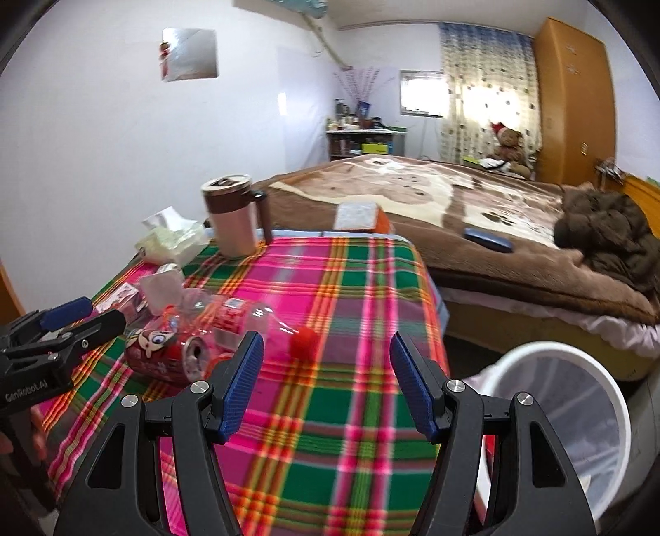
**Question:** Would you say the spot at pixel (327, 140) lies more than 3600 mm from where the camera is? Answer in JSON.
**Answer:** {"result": false}

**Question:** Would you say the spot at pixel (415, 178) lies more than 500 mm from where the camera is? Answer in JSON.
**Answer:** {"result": true}

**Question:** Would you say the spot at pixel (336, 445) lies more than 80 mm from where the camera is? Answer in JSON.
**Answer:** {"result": true}

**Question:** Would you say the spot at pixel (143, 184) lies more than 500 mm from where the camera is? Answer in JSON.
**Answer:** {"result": true}

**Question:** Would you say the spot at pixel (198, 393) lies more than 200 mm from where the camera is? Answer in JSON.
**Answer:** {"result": false}

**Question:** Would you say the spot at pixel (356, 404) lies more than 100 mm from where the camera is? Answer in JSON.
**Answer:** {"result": true}

